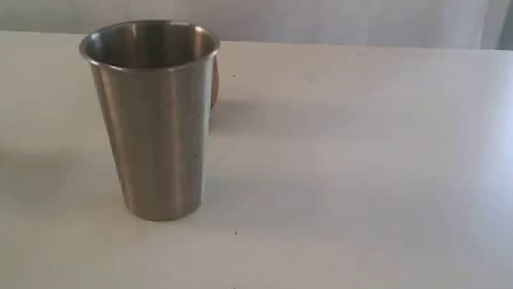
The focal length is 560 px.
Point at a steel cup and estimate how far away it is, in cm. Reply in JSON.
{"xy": [151, 113], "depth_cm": 34.1}
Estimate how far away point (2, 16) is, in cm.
76.0
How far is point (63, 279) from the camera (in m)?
0.357
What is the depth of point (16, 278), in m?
0.358
